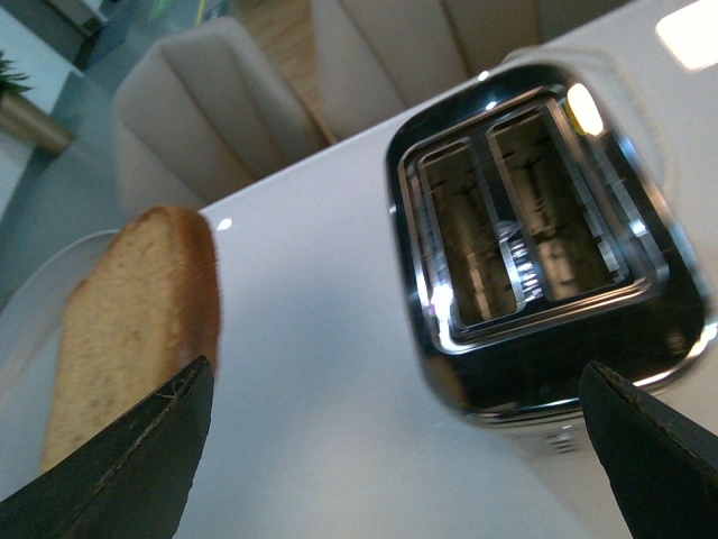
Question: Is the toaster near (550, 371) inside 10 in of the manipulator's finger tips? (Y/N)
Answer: Y

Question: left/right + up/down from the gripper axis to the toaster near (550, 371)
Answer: right 3.4 in; down 3.3 in

